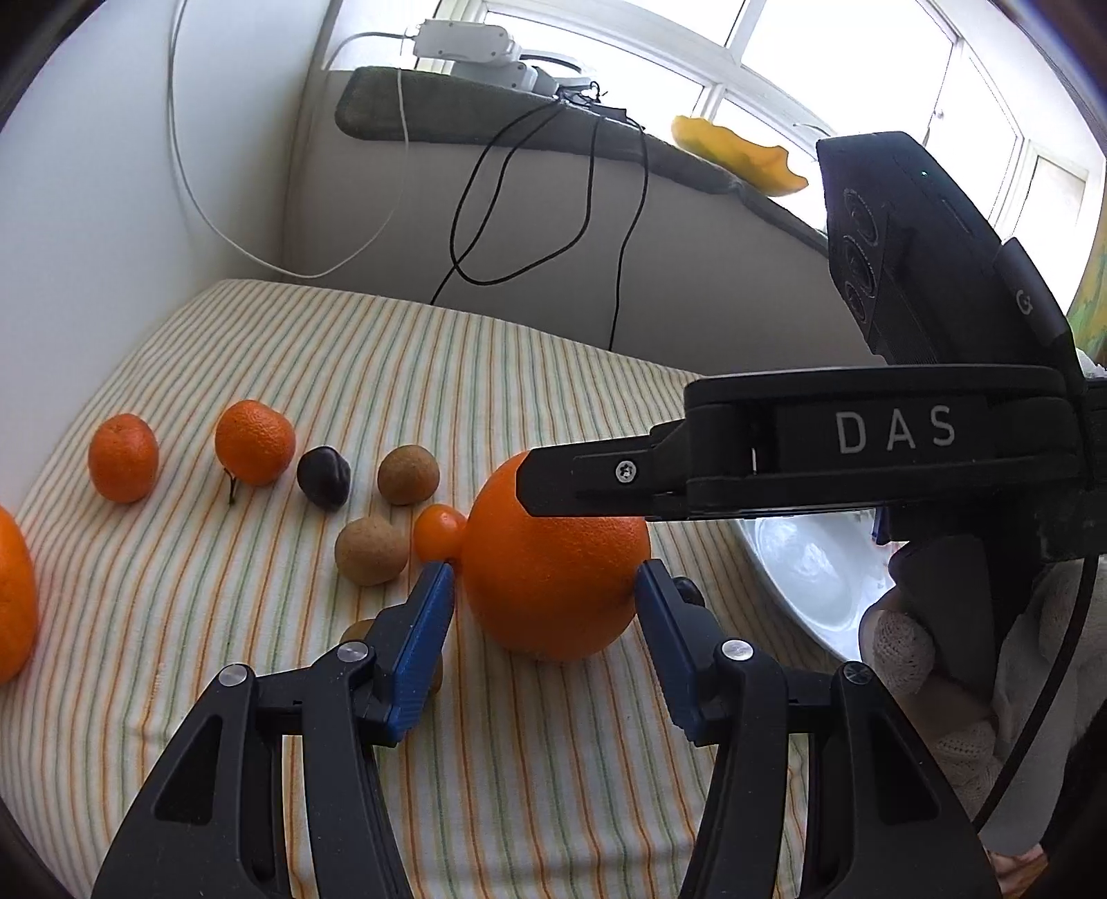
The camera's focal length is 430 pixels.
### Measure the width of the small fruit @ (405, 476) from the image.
27 millimetres

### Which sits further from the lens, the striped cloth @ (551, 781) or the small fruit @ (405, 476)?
the small fruit

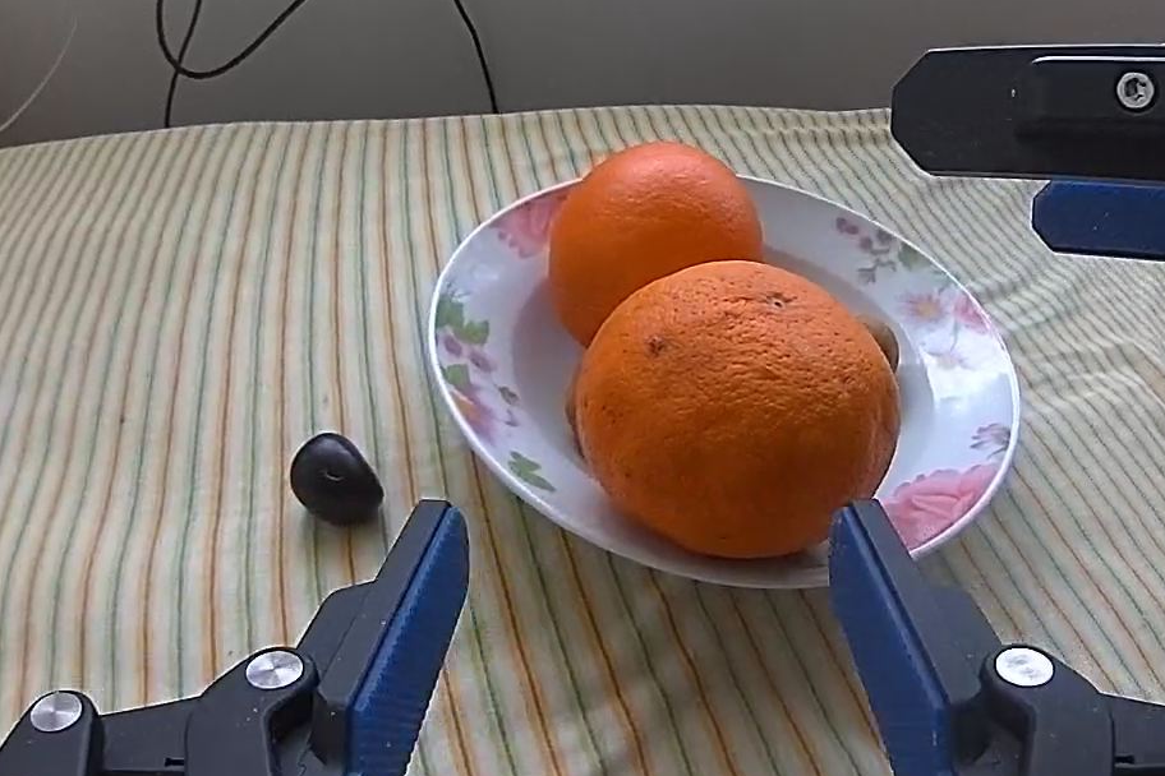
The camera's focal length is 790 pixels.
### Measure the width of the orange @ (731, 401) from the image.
68 millimetres

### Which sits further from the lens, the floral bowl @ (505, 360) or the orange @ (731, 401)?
the floral bowl

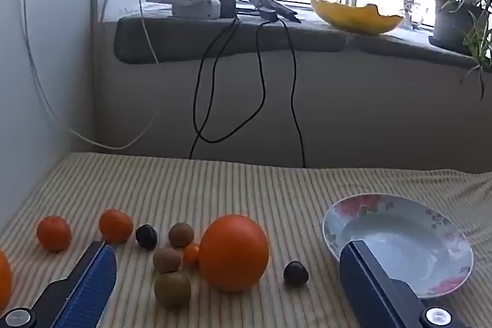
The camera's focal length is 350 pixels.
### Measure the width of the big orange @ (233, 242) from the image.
61 millimetres

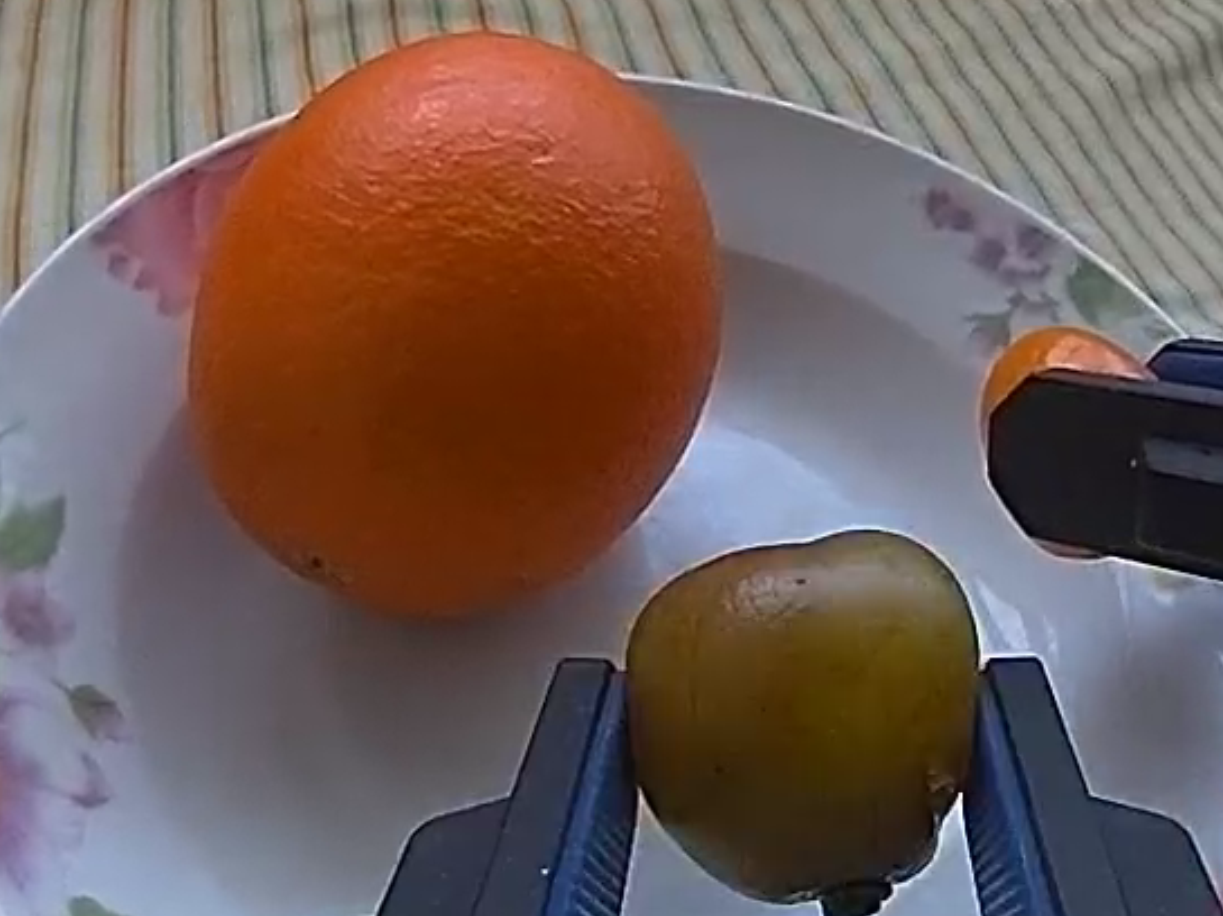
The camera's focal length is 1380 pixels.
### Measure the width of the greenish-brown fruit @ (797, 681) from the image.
29 millimetres

